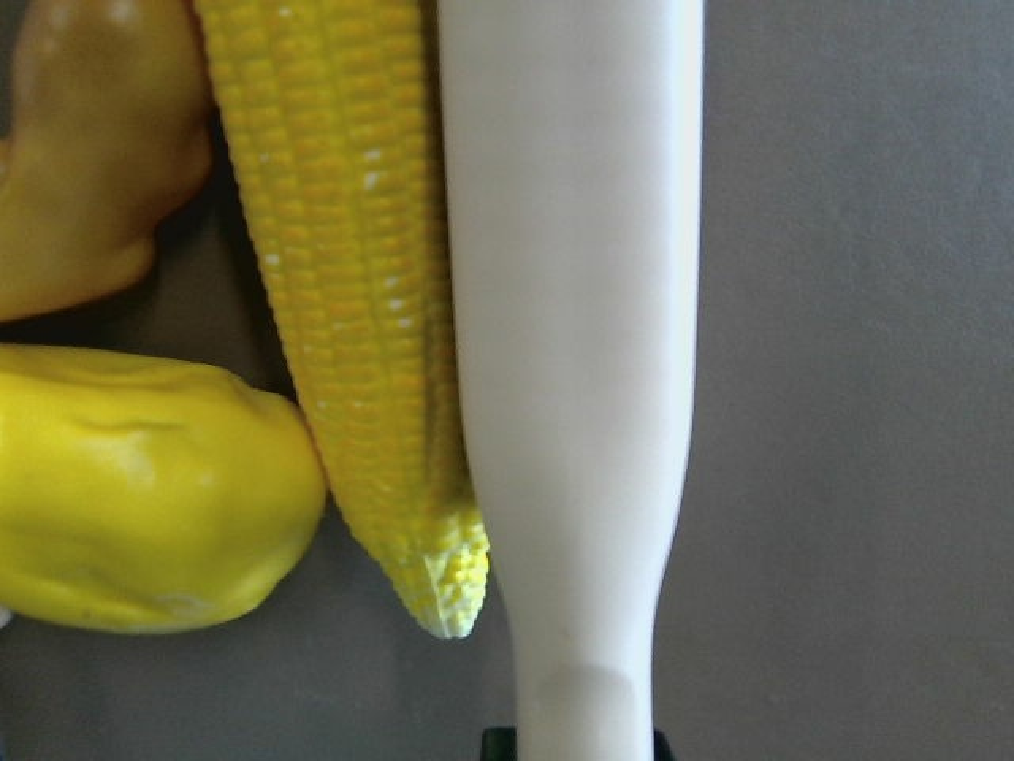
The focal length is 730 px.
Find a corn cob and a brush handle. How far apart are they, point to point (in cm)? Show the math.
Corn cob: pixel (325, 83), depth ≈ 11.1 cm
Brush handle: pixel (572, 95), depth ≈ 9.5 cm
Offset in the image plane ≈ 3.7 cm
Depth offset = 11.1 - 9.5 = 1.6 cm
Straight-line distance = √(offset in the image plane² + depth offset²) = √(3.7² + 1.6²) = 4.0 cm
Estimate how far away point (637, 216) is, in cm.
9.9
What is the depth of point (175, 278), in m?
0.177
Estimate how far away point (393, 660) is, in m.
0.214
